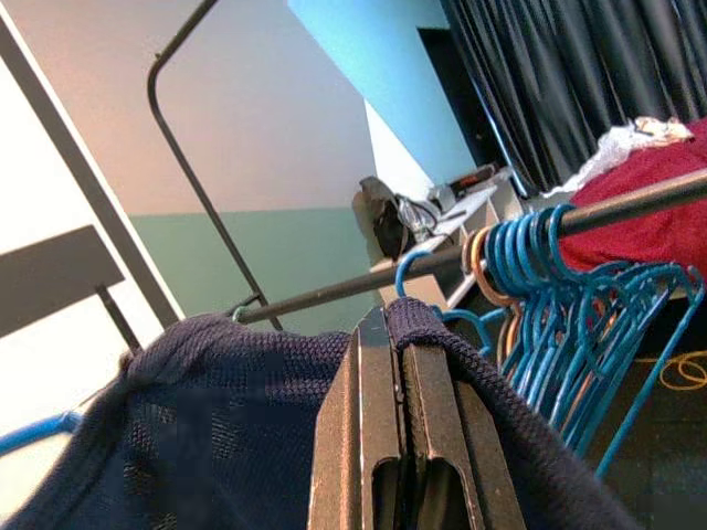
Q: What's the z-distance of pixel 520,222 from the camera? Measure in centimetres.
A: 25.0 centimetres or so.
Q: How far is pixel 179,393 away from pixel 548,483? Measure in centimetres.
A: approx 9.6 centimetres
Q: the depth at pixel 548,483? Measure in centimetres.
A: That's 8.0 centimetres.
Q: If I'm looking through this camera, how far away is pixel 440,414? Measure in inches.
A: About 2.8 inches from the camera.
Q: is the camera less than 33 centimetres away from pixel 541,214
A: yes
